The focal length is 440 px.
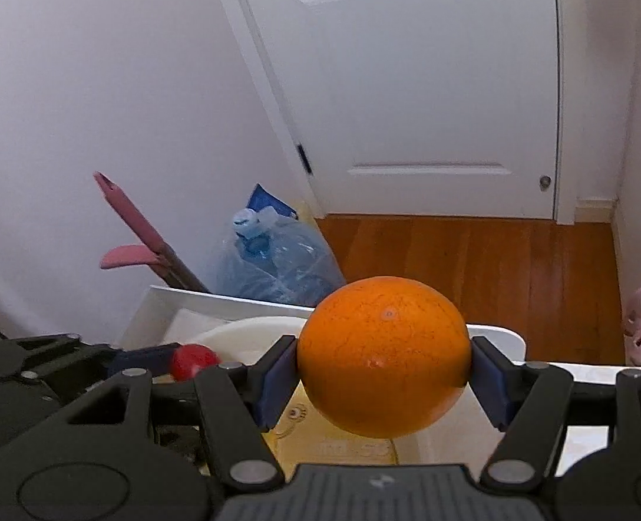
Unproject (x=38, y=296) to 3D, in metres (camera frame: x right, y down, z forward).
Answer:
(-0.496, 0.066, 0.649)

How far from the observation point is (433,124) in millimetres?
1096

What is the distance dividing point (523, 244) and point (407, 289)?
1.196 metres

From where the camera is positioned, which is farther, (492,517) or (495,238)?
(495,238)

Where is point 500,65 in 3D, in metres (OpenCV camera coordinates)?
(0.412, -0.459, 0.894)

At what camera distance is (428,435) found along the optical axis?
225 millimetres

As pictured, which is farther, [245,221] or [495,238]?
[495,238]

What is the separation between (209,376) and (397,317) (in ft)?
0.177

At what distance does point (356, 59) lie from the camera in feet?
3.354

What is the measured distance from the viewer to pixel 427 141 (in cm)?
114.7

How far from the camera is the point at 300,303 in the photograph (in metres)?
0.849

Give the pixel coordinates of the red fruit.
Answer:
(194,360)

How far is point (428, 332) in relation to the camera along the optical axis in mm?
119

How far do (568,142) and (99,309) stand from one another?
1161mm

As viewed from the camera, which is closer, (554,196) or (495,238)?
(554,196)

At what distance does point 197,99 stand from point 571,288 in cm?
107.7

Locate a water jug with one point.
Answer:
(275,261)

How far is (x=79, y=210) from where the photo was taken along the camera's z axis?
2.372 feet

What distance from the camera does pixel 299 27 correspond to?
3.276ft
